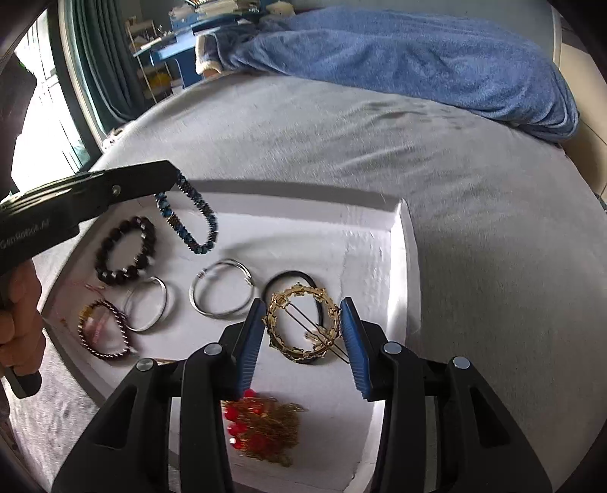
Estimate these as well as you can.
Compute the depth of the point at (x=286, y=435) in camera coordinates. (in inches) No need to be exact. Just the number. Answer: 4
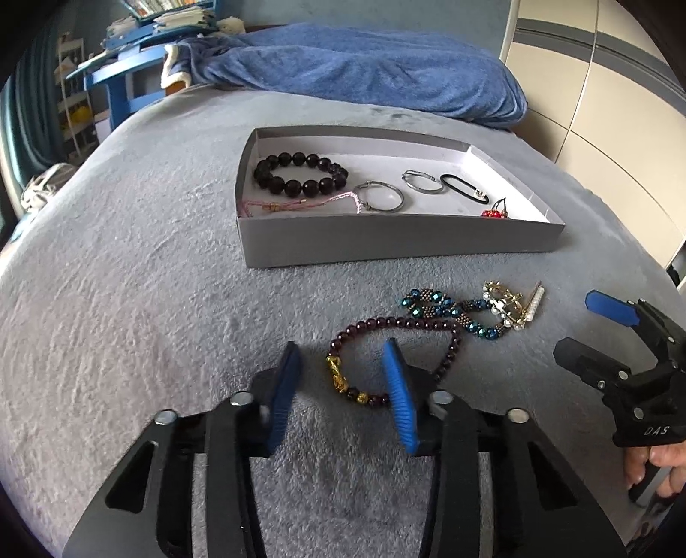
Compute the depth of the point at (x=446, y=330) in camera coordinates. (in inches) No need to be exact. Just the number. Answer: 5
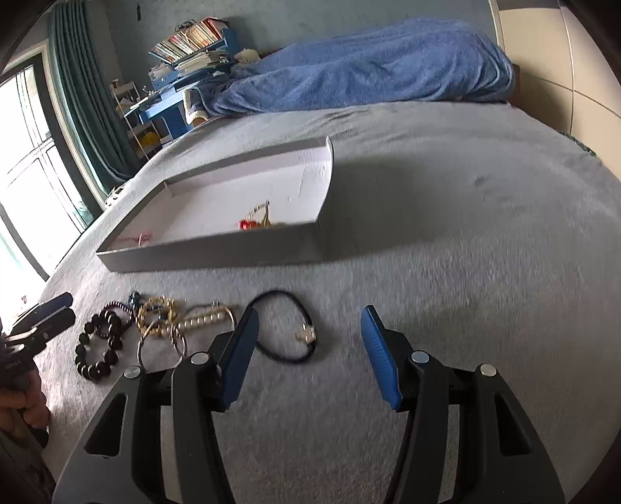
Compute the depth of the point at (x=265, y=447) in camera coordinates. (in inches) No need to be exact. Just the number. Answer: 3
